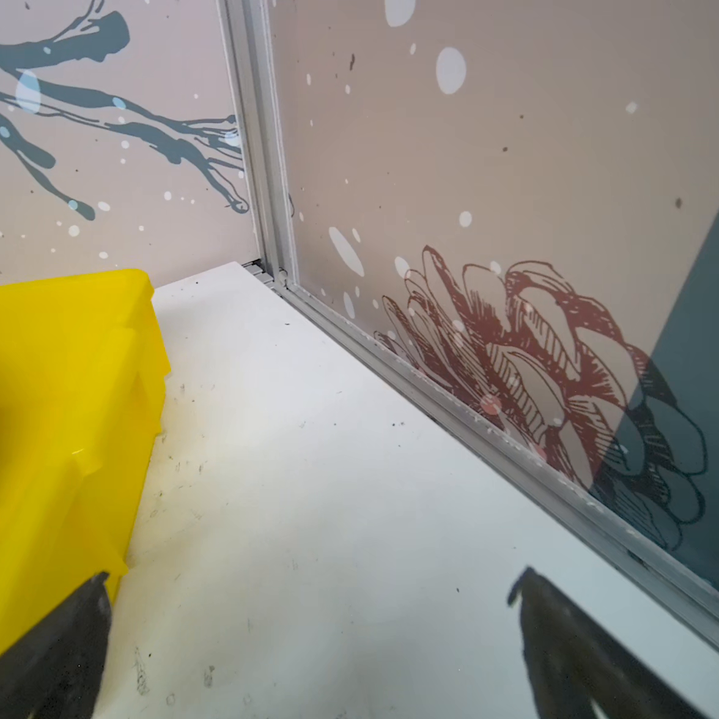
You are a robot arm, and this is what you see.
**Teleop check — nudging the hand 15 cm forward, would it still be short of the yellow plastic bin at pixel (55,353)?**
Yes.

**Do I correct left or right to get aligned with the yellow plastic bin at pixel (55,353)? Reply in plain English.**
It's left for the yellow plastic bin at pixel (55,353).

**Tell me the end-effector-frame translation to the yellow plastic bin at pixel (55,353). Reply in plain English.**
In the gripper's own frame, the offset from the fingertips to the yellow plastic bin at pixel (55,353) is 19.8 cm to the left, 5.0 cm down and 22.6 cm forward.

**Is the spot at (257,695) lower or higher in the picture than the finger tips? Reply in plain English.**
In the picture, the spot at (257,695) appears lower than the finger tips.

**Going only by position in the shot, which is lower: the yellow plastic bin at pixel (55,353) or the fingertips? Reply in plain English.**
The fingertips are lower in the shot.

